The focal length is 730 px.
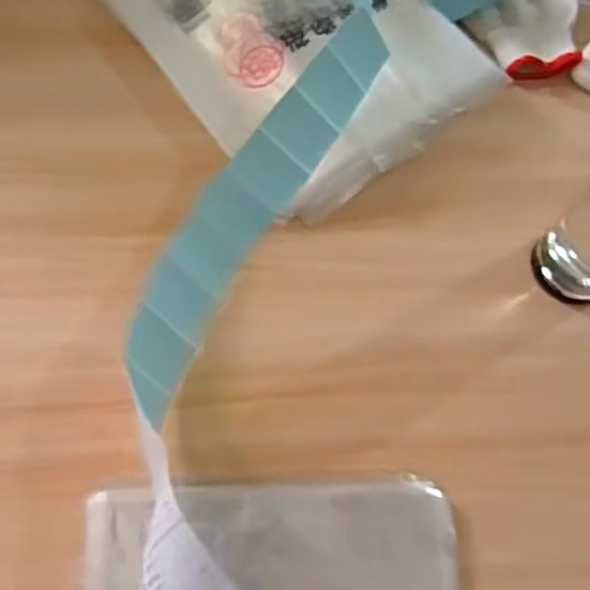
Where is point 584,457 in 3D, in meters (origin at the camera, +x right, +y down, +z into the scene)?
(0.204, 0.114, 0.553)

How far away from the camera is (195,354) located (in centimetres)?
54.2

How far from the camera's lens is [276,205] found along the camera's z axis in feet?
1.905

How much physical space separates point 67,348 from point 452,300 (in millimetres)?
301

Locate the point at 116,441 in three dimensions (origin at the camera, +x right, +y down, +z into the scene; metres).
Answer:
(-0.127, 0.103, 0.512)

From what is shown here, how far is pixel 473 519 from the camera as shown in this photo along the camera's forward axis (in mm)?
536

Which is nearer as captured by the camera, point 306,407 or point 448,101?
point 306,407

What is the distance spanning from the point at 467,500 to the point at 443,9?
1.359ft

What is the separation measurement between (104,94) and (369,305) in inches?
11.80

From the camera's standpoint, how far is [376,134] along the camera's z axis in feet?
1.956

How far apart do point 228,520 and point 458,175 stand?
1.084ft

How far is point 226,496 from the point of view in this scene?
51.3cm

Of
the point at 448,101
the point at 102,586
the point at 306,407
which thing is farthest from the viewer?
the point at 448,101

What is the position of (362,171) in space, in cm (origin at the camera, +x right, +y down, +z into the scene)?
(5.4, -10.2, 59.9)

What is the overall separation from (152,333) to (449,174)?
11.06 inches

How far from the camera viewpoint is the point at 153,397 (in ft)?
1.678

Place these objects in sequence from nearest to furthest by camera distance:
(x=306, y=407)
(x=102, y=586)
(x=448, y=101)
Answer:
(x=102, y=586)
(x=306, y=407)
(x=448, y=101)

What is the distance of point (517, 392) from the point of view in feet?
1.866

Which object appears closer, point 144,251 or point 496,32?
point 144,251

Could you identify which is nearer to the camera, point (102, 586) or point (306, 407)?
point (102, 586)

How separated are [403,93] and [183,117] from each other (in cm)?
18.6

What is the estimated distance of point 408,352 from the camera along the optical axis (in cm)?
57.8

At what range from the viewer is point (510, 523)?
1.754 ft
